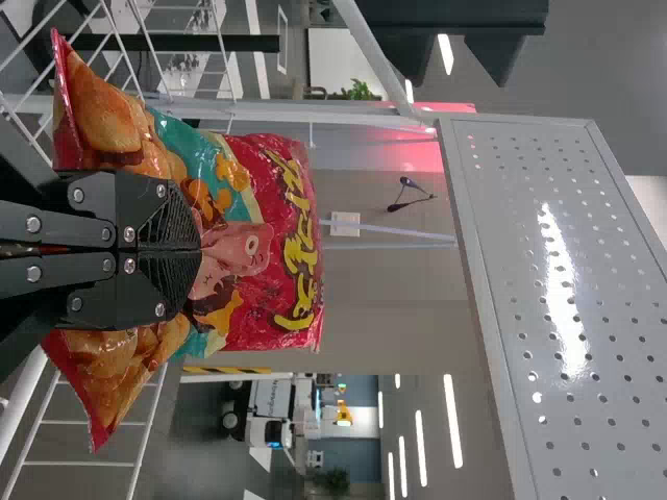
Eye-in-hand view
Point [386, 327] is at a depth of 163 cm.
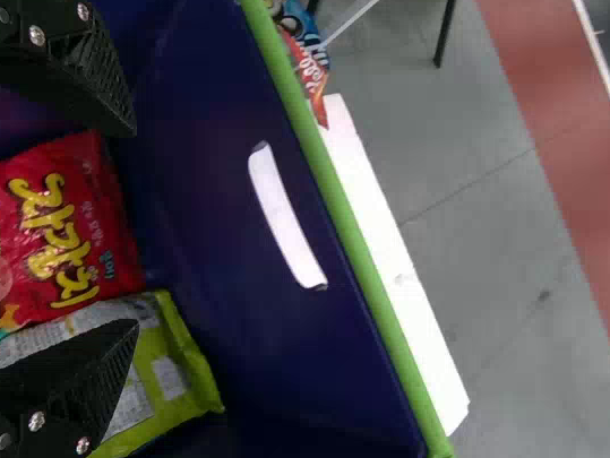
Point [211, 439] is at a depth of 41 cm.
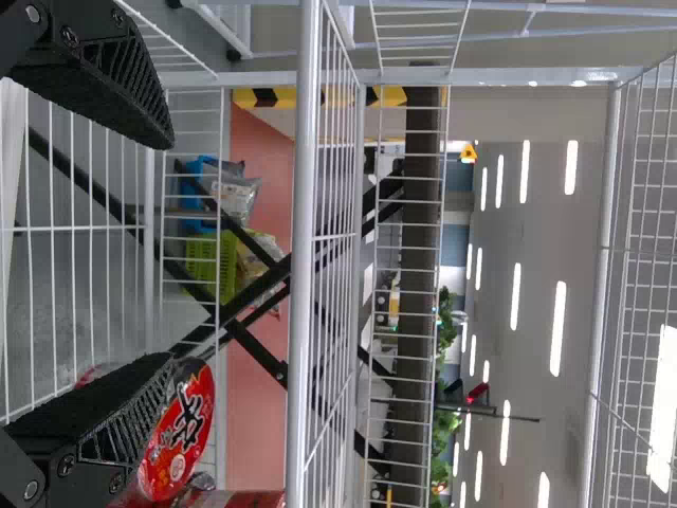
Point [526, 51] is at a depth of 137 cm.
